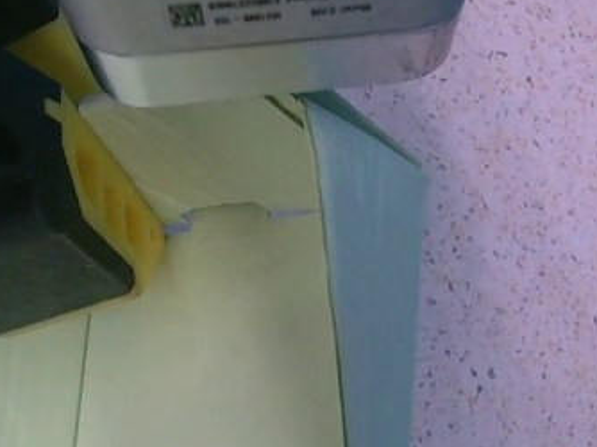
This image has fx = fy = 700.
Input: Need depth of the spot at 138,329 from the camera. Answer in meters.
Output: 0.196 m
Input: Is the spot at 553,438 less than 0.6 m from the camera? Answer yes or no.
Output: Yes
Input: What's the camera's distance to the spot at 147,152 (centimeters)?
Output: 16.0 cm
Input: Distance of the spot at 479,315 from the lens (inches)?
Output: 10.5 in
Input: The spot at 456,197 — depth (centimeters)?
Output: 27.3 cm
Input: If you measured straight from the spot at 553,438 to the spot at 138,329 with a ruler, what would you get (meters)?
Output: 0.174 m
